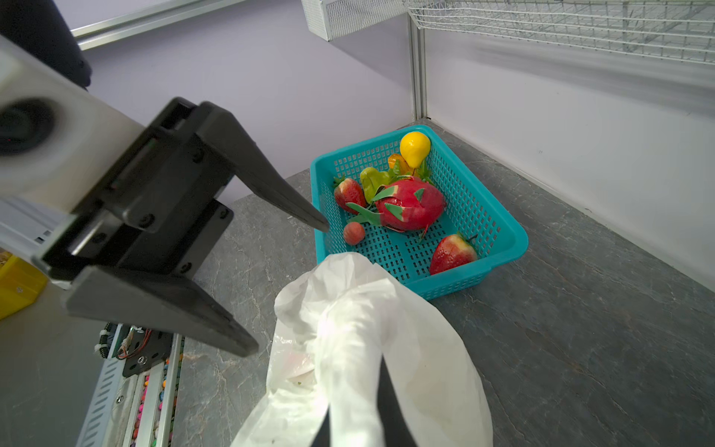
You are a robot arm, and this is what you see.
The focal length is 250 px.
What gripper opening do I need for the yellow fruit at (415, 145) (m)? About 0.059 m.
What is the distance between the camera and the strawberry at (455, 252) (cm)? About 37.6 cm.
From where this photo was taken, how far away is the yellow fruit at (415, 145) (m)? About 0.488 m.
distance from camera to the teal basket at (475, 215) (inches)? About 15.3 in.
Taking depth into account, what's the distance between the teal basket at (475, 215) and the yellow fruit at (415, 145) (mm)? About 176 mm.
